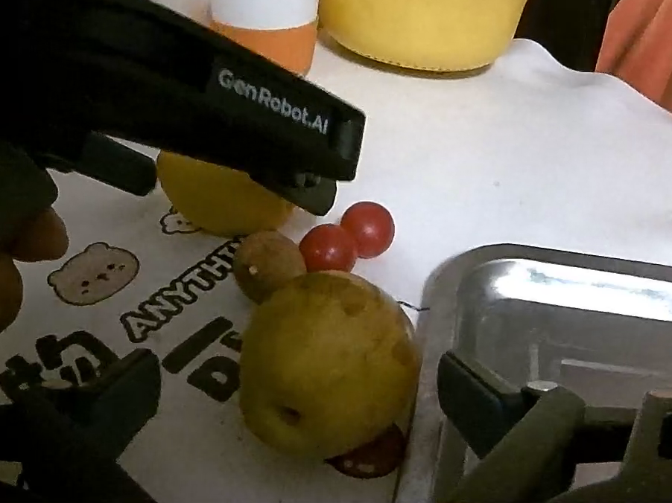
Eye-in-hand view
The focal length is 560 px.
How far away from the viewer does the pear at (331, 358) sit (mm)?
135mm
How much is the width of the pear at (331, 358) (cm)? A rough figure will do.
5cm
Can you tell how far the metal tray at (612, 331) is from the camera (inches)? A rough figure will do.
8in
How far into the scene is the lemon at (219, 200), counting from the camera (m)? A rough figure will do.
0.23m
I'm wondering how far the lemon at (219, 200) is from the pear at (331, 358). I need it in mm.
113mm
